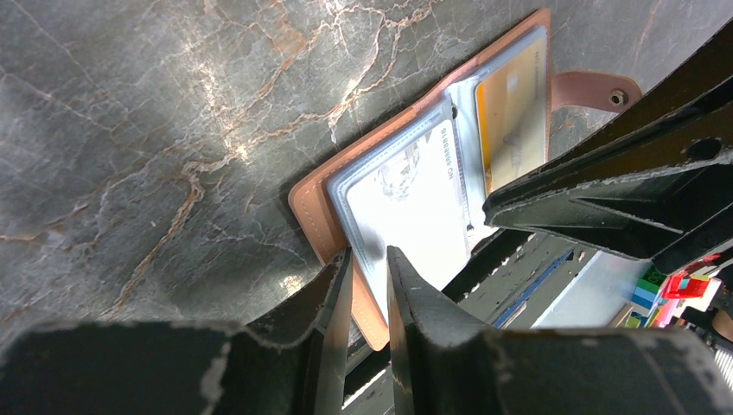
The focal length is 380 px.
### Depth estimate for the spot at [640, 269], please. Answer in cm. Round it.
about 63 cm

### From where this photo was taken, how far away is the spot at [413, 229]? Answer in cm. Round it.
about 16 cm

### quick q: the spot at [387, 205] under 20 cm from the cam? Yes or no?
yes

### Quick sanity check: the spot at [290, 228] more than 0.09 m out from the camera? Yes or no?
yes

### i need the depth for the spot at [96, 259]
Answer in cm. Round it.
about 10 cm

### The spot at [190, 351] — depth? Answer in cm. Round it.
about 3 cm

